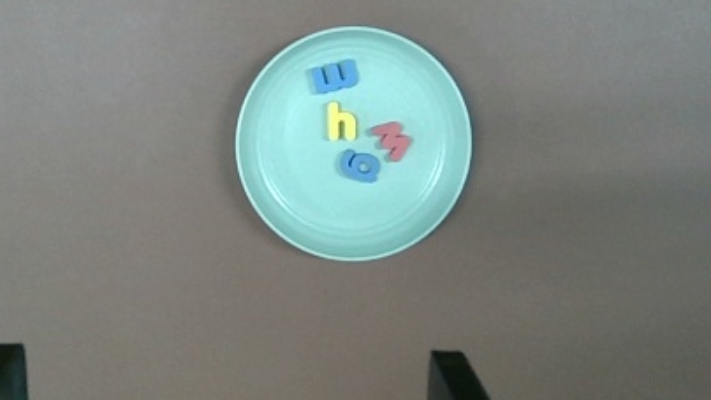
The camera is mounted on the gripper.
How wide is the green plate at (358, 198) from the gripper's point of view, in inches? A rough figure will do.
8 inches or so.

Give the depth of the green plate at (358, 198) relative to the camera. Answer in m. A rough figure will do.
Depth: 0.60 metres.

